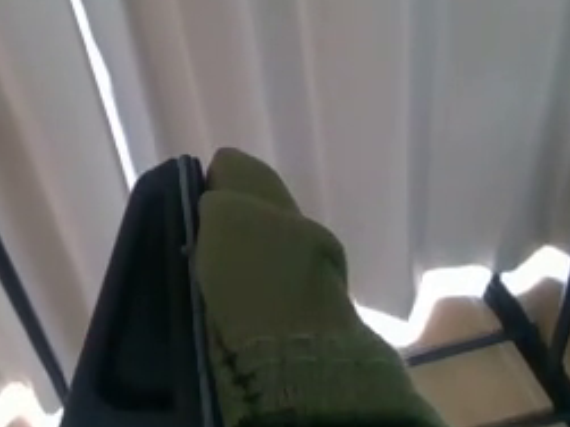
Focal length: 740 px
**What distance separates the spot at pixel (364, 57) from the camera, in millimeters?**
That's 1006 millimeters.

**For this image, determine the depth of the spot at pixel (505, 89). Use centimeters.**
The camera is 113.8 centimeters from the spot at pixel (505, 89).

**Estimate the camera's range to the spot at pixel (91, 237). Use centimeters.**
The camera is 110.0 centimeters from the spot at pixel (91, 237).

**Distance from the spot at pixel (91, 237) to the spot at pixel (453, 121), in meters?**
About 0.560 meters apart.

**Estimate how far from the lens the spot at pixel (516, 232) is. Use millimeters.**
Around 1384 millimeters.

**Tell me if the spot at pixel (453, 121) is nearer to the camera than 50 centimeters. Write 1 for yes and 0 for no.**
0

